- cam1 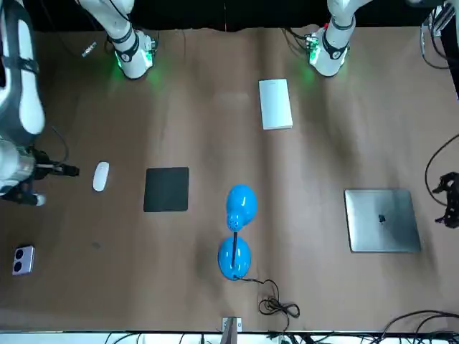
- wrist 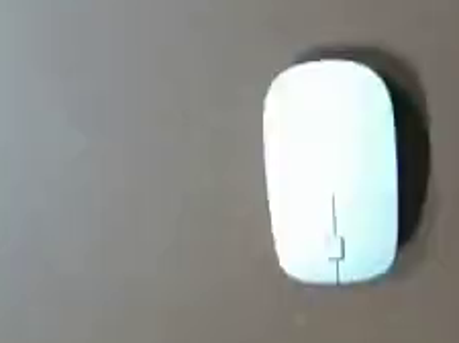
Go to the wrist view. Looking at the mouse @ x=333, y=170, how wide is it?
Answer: 6.1 centimetres
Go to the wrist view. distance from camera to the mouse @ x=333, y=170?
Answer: 36.1 centimetres
